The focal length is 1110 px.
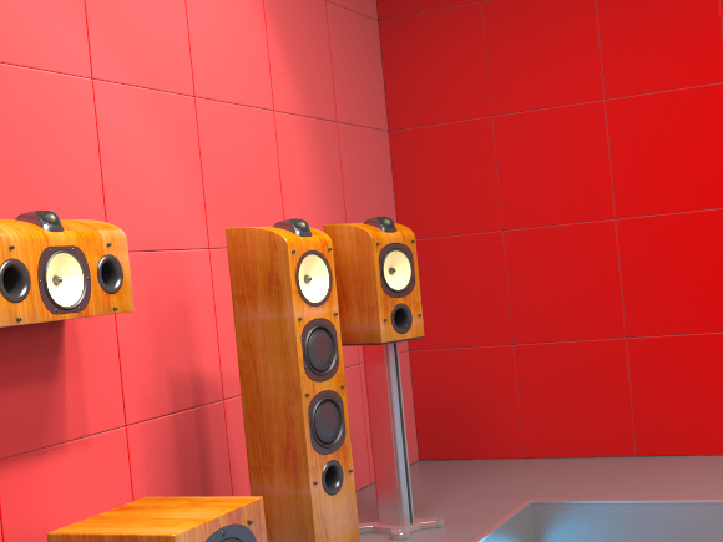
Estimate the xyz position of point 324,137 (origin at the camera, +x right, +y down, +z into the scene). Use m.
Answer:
(-0.15, -0.53, 4.45)

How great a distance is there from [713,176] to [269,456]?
2.25 m

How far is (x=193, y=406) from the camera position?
3.52 meters

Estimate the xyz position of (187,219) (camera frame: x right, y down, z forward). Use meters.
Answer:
(-0.55, -0.16, 3.57)

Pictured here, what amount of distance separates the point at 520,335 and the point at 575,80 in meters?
1.12

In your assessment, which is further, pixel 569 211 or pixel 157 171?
pixel 569 211

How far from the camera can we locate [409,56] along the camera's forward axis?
4.95 metres

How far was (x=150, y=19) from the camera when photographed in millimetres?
3489

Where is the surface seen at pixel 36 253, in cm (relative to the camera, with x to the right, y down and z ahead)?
(-76, -4, 263)

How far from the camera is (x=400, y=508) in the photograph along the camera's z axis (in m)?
3.68

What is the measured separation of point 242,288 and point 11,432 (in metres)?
0.75

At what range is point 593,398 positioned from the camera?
15.2 feet

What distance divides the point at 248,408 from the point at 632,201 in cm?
206

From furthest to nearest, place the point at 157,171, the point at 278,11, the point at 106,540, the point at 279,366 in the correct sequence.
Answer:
the point at 278,11, the point at 157,171, the point at 279,366, the point at 106,540

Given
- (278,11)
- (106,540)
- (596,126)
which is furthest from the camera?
(596,126)

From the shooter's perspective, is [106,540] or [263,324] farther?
[263,324]

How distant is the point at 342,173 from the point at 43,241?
6.73ft

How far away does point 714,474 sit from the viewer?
4066 millimetres

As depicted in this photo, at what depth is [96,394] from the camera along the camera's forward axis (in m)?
3.12

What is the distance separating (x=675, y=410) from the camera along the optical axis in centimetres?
448

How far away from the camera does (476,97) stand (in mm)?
4813

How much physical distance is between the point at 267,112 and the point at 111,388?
4.35ft

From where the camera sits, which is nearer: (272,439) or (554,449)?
(272,439)
